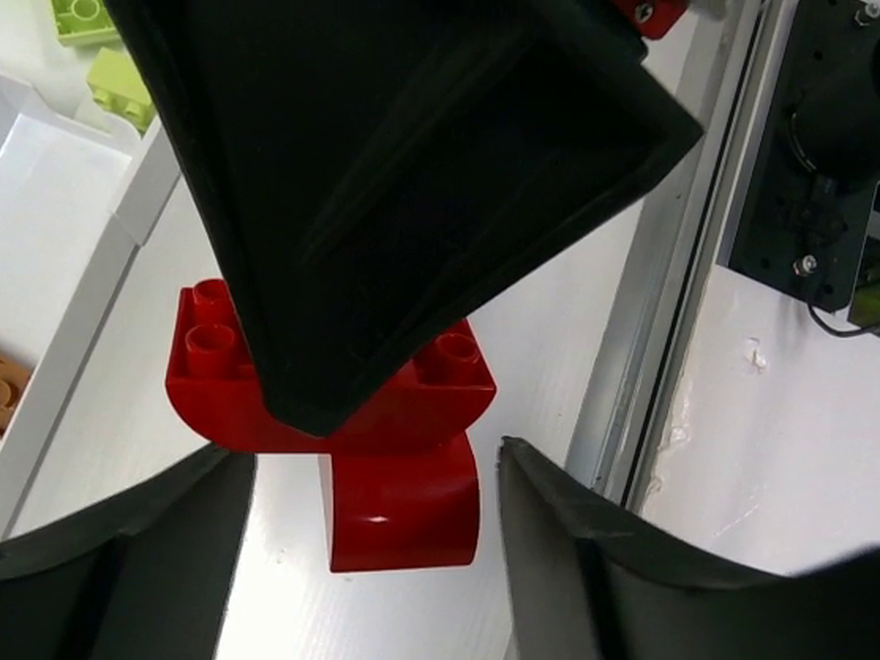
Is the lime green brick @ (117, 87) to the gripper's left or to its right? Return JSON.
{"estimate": "left"}
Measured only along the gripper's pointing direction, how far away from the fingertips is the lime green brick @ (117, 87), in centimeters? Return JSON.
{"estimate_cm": 20.4}
